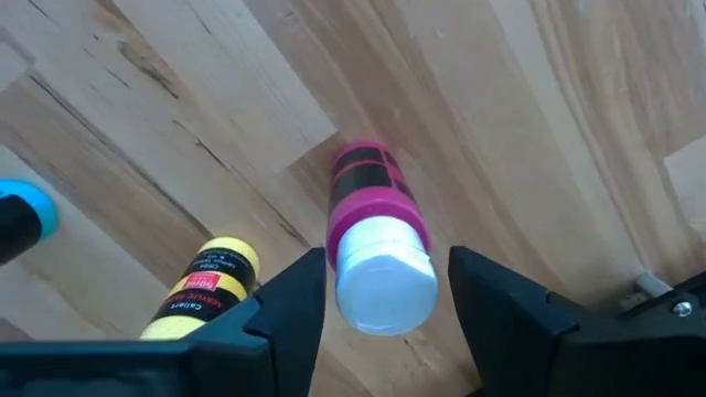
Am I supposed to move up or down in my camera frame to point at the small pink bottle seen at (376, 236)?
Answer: Up.
